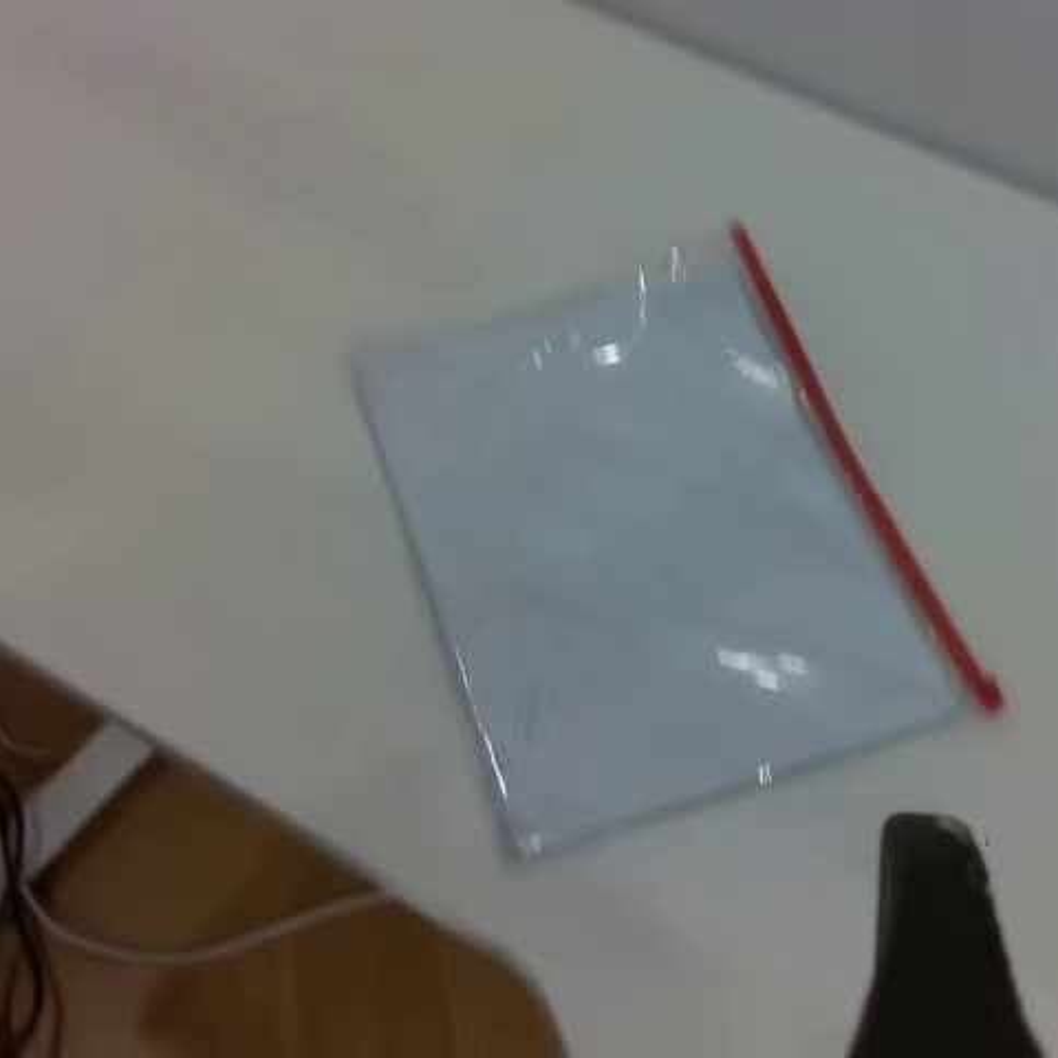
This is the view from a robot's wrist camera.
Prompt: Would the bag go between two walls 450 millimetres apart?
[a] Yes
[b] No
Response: a

